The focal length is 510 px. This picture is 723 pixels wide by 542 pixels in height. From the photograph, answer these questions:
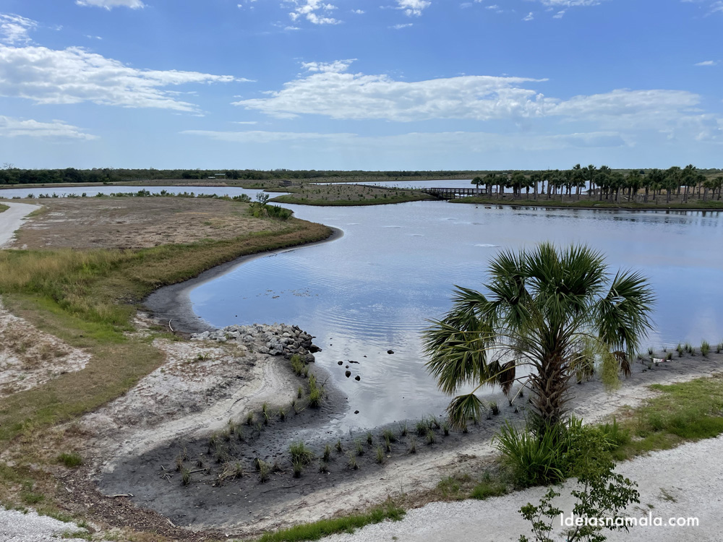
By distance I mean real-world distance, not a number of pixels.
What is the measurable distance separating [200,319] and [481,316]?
16795mm

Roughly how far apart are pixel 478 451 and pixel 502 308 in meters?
3.86

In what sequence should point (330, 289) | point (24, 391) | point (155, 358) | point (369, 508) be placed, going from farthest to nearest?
point (330, 289)
point (155, 358)
point (24, 391)
point (369, 508)

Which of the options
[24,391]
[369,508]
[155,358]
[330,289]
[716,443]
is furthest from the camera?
[330,289]

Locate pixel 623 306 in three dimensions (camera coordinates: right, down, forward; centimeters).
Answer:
(512, 68, 991)

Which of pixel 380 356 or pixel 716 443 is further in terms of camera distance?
pixel 380 356

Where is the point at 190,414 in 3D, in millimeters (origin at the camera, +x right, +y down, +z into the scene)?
(-4606, 3866, 13672)

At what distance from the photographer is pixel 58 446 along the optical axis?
11.3 metres

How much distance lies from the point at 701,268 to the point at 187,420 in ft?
122

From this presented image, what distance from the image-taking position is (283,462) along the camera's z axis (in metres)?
11.7

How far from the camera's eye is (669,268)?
119 feet

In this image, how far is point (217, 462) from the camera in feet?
38.0

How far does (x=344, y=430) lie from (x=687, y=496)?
25.8 feet

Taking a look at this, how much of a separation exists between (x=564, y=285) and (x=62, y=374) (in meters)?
13.9

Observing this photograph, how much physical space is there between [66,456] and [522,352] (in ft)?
33.0

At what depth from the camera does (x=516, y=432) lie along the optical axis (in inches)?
412

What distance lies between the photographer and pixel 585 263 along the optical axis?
9852mm

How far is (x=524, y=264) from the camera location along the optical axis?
10602 millimetres

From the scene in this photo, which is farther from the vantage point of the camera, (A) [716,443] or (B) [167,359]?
(B) [167,359]

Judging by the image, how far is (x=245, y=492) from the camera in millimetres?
10461

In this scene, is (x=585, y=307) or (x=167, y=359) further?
(x=167, y=359)

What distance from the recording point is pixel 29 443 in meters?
11.2

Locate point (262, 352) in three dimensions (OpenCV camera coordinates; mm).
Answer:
(-3639, 2977, 18578)
